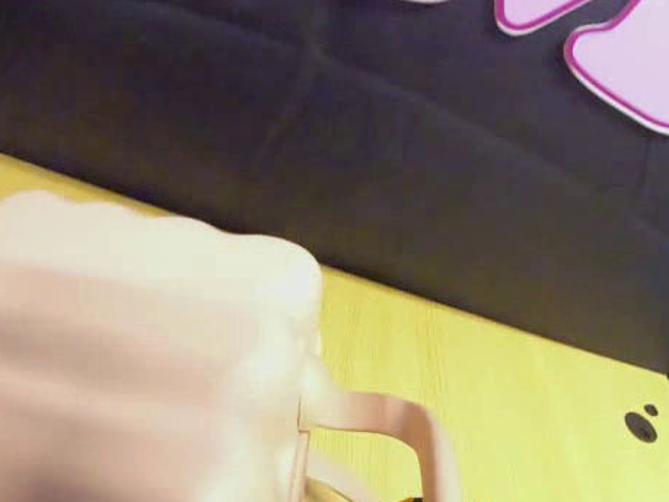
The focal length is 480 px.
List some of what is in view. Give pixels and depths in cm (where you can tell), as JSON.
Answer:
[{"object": "slim pink loop handle", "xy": [419, 435]}, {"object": "light wooden table", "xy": [537, 406], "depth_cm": 44.4}, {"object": "pale pink soft suitcase", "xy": [56, 448]}]

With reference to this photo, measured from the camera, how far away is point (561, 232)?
1.334 ft

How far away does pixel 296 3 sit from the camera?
0.981 feet

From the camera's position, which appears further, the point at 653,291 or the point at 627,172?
the point at 653,291

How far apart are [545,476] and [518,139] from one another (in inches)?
14.08

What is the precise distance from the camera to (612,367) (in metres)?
0.54

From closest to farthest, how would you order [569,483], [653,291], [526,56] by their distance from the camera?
1. [526,56]
2. [569,483]
3. [653,291]

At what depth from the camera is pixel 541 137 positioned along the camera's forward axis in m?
0.35

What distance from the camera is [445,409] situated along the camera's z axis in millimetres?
410

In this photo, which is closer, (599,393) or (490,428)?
(490,428)

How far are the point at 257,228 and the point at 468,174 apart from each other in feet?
0.71

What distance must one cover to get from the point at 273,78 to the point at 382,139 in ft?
0.35

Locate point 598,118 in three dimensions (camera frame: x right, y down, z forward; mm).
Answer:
(208, -131, 326)

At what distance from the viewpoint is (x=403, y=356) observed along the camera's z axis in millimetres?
454

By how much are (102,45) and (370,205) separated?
0.993 feet

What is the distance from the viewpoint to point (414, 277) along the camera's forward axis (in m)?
0.49

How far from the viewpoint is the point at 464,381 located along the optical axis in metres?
0.45

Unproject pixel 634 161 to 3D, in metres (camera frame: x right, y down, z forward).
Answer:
(0.257, -0.098, 0.343)
